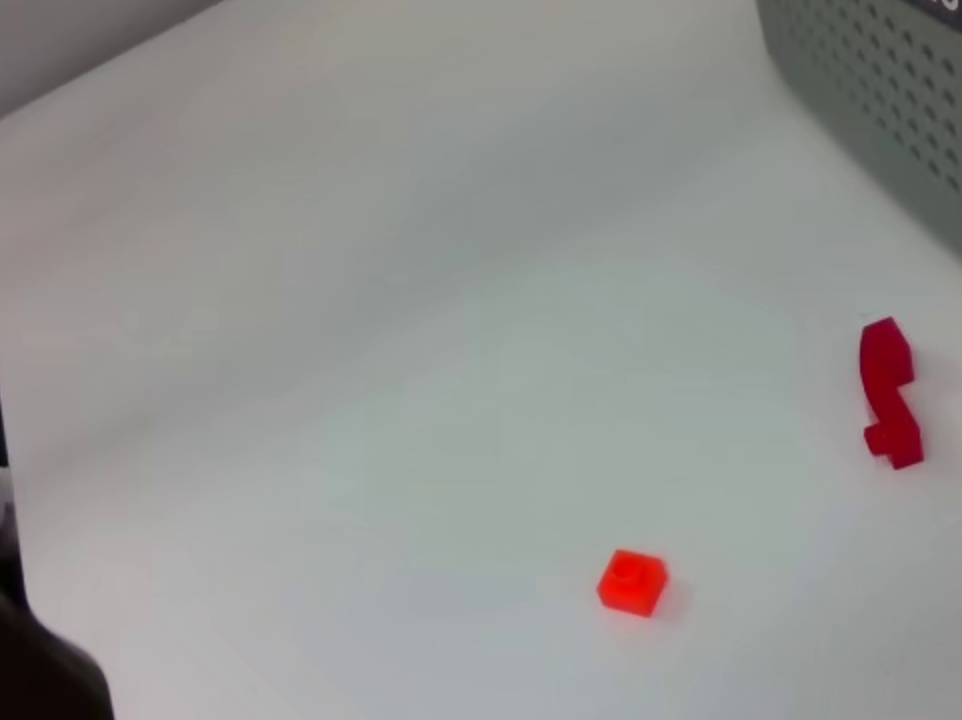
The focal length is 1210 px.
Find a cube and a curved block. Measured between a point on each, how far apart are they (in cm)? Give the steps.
Cube: at (633, 581), depth ≈ 35.8 cm
Curved block: at (885, 395), depth ≈ 36.7 cm
Gap in the image plane ≈ 9.5 cm
Depth gap = 36.7 - 35.8 = 0.9 cm
Straight-line distance = sqrt(gap in the image plane^2 + depth gap^2) = sqrt(9.5^2 + 0.9^2) = 9.5 cm
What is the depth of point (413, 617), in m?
0.390
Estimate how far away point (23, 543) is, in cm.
47.6
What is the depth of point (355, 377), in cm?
47.3
